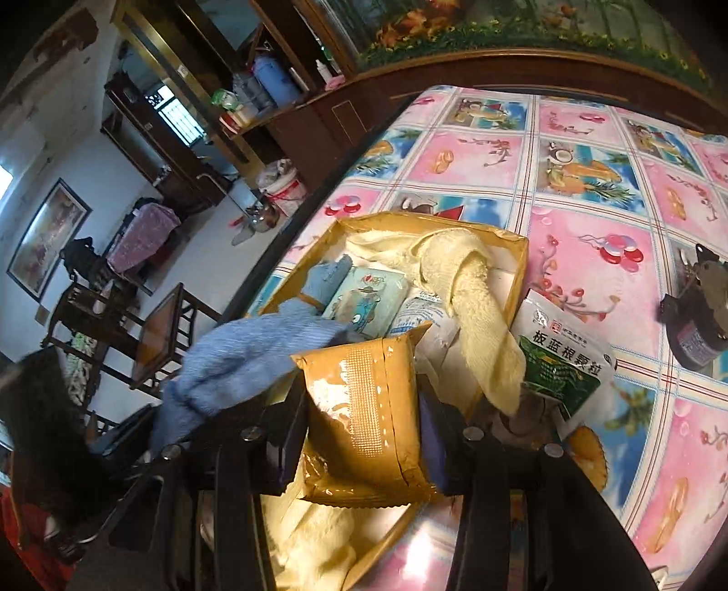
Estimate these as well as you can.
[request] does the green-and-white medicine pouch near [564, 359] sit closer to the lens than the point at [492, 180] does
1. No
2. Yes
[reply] 2. Yes
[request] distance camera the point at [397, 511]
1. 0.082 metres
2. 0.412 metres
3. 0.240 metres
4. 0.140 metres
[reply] 4. 0.140 metres
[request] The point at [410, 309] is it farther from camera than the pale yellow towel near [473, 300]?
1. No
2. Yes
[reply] 2. Yes
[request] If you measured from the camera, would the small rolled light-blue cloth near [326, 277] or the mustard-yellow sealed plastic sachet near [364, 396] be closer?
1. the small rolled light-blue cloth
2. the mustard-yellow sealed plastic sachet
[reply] 2. the mustard-yellow sealed plastic sachet
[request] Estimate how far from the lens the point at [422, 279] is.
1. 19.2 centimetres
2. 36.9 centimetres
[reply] 1. 19.2 centimetres
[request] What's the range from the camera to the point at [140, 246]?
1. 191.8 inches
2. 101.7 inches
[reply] 2. 101.7 inches
